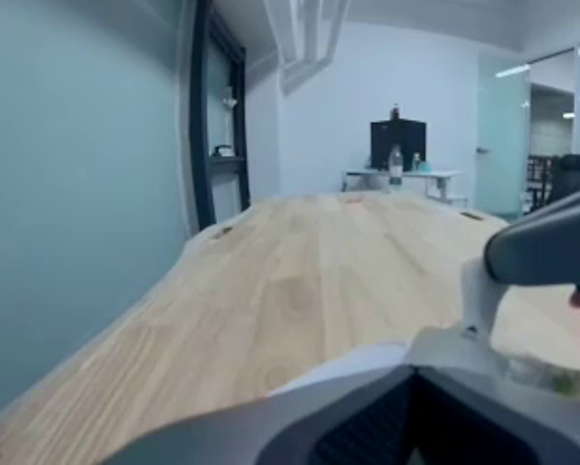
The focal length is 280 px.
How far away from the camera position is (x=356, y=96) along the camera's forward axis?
9.650 feet

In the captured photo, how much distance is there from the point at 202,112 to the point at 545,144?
406.4 centimetres

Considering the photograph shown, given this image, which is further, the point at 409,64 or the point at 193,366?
the point at 409,64

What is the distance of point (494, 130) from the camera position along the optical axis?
286.6cm

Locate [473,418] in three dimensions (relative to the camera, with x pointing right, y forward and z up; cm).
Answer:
(4.5, 5.9, -5.4)

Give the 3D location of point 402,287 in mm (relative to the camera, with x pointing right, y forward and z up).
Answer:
(140, 345, -73)

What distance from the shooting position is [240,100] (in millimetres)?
2138

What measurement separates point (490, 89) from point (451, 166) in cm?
121.7

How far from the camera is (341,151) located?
3072 millimetres

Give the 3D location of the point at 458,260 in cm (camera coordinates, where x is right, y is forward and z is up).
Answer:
(26.6, 40.0, -4.8)

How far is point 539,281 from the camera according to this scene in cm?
8.5

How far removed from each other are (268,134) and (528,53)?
11.810 feet

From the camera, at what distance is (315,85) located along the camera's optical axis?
116.36 inches

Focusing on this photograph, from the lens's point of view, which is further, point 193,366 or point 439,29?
point 439,29

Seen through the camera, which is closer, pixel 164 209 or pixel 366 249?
pixel 366 249

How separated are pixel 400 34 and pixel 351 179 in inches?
72.73

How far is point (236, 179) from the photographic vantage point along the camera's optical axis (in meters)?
2.328

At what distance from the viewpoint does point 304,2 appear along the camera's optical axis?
1.683 metres

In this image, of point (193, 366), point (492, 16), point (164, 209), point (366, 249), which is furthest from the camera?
point (492, 16)

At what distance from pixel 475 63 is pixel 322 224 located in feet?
11.759

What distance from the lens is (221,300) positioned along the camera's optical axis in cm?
38.7

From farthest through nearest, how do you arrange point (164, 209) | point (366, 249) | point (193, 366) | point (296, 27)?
point (296, 27)
point (164, 209)
point (366, 249)
point (193, 366)

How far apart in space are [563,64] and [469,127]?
5.239ft
